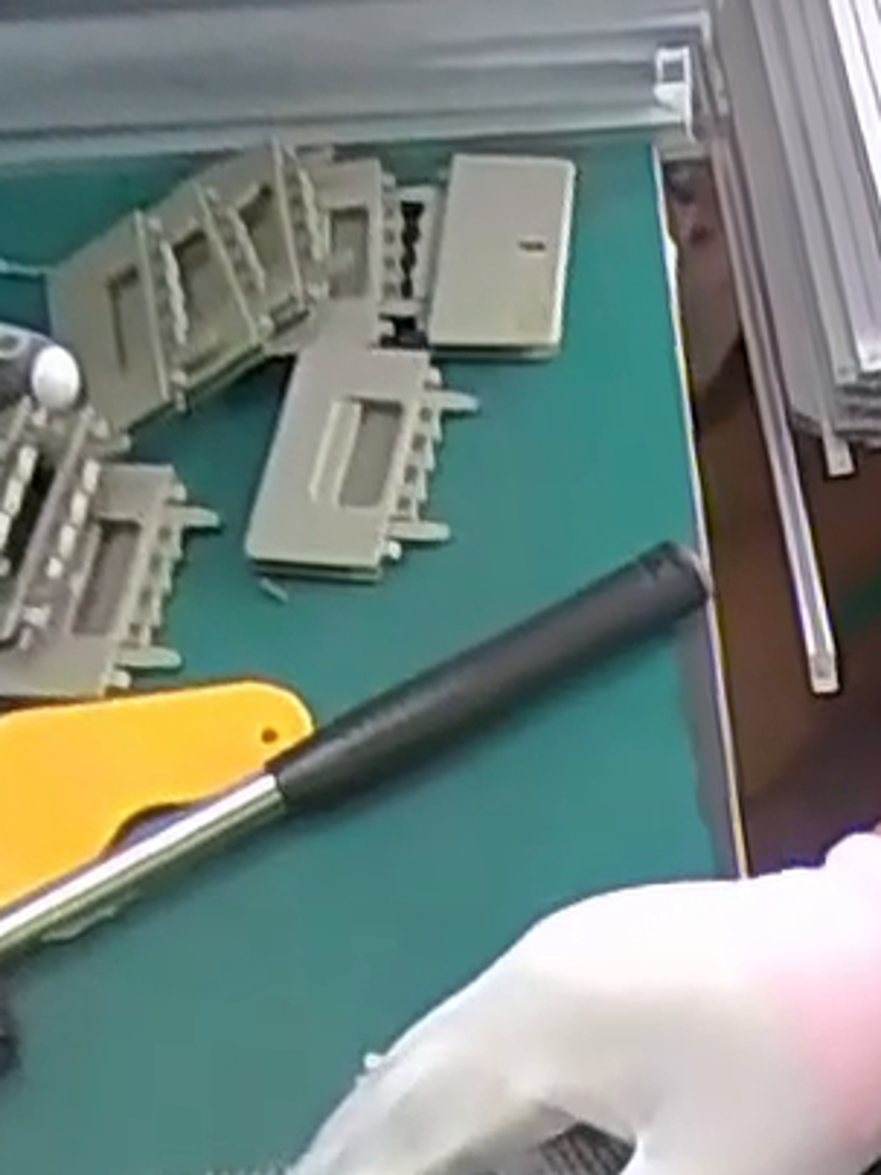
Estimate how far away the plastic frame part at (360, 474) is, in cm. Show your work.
Edges: (387, 347), (338, 578)
Physical size ≈ 7.2 cm
Size in pixels = √((387 − 338)² + (578 − 347)²) = 236 px
Focal length ≈ 1900 px
Distance from the camera = focal length × physical size / size in pixels = 1900 × 7.2 / 236 = 58.0 cm
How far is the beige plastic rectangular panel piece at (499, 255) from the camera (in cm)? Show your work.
Edges: (499, 154), (499, 353)
Physical size ≈ 6.6 cm
Size in pixels = 353 − 154 = 199 px
Distance from the camera = focal length × physical size / size in pixels = 1900 × 6.6 / 199 = 63.0 cm
